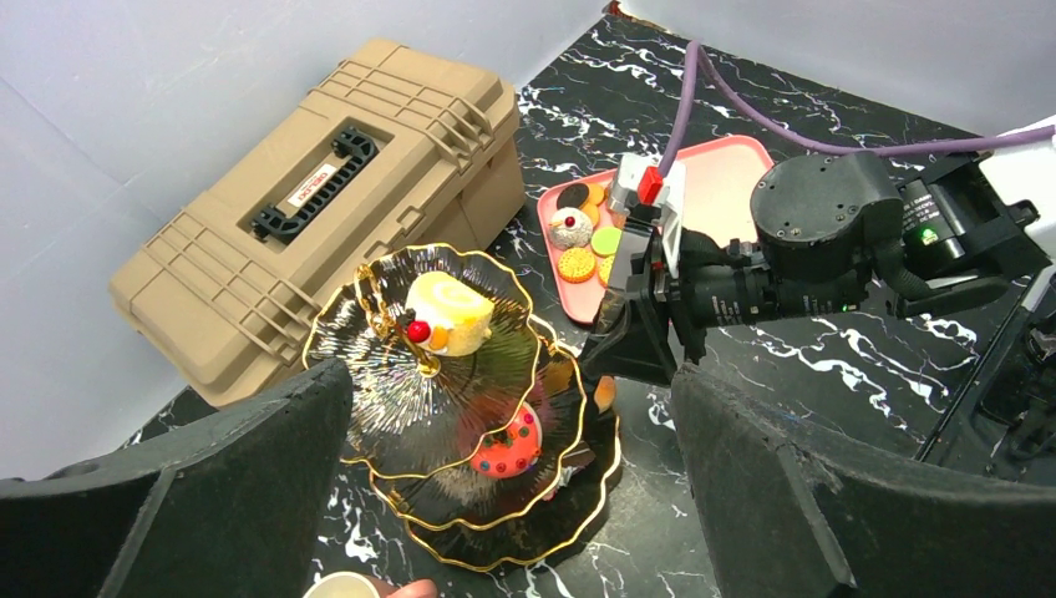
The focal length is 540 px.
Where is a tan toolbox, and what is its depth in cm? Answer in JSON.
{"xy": [382, 173], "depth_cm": 53.0}
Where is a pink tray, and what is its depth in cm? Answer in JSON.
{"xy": [727, 162], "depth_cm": 71.2}
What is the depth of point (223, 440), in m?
0.087
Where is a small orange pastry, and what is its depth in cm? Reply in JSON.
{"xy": [577, 264], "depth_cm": 67.0}
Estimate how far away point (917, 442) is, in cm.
50.2
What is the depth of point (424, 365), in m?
0.356
